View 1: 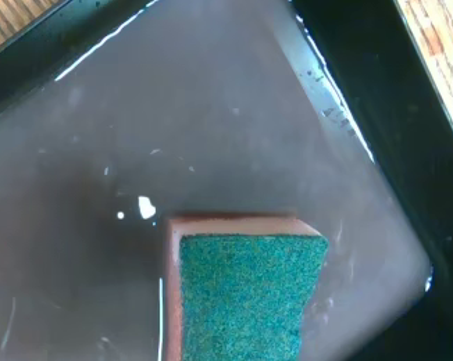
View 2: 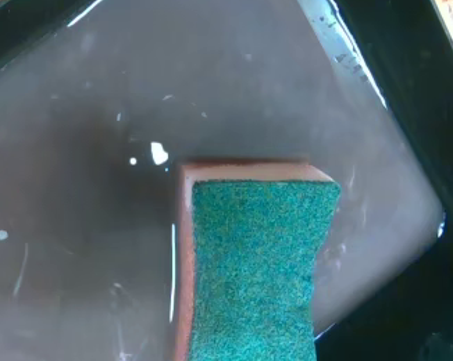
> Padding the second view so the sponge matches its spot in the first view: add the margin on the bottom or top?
Top.
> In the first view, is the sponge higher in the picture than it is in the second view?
No.
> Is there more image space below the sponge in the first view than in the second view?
No.
